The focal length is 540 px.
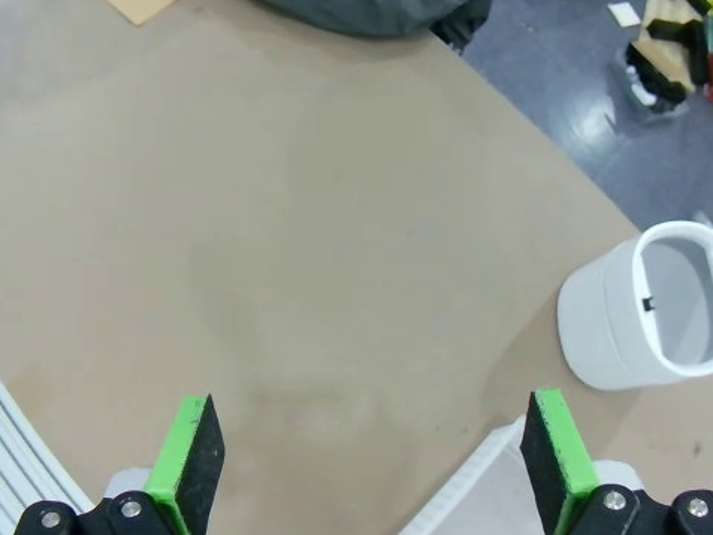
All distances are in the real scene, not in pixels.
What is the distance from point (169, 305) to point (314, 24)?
0.34 m

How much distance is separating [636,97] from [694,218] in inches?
18.55

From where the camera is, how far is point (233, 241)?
0.49 metres

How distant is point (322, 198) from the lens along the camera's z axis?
1.692 feet

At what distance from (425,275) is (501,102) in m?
0.23

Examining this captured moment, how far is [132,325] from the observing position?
18.16 inches

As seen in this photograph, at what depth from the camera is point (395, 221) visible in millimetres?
518

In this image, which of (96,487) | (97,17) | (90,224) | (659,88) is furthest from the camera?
(659,88)

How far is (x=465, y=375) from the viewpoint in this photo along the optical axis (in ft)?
1.60

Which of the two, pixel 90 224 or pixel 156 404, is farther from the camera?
pixel 90 224

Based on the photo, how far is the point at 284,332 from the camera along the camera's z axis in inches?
18.80

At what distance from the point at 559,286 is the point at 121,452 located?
0.45 metres

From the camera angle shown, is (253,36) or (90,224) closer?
(90,224)

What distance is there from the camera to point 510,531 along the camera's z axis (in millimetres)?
452

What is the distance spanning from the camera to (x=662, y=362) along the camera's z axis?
1.219ft

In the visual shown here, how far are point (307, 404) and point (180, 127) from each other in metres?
0.30

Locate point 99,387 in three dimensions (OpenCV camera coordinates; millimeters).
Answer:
(-231, 108, 442)

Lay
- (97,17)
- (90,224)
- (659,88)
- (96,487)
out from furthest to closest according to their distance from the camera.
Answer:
(659,88)
(97,17)
(90,224)
(96,487)

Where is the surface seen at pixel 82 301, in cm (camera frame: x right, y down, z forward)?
(-25.4, 3.2, 46.0)

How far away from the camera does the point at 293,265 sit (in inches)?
19.49

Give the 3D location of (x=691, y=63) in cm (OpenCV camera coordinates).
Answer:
(132.3, -80.9, 175.6)

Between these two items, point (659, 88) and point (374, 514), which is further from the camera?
point (659, 88)

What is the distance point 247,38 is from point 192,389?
1.228ft
